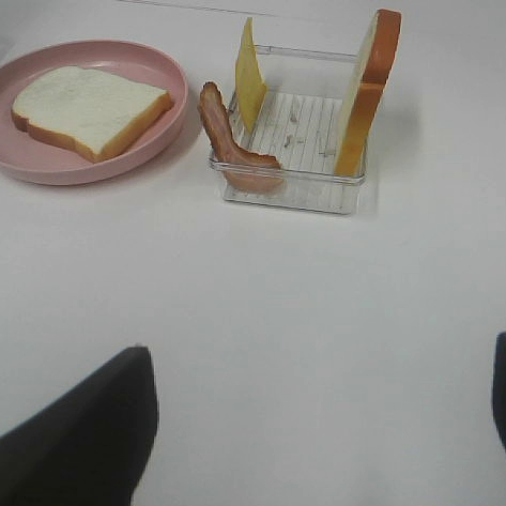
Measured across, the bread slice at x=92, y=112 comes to 12.8 cm.
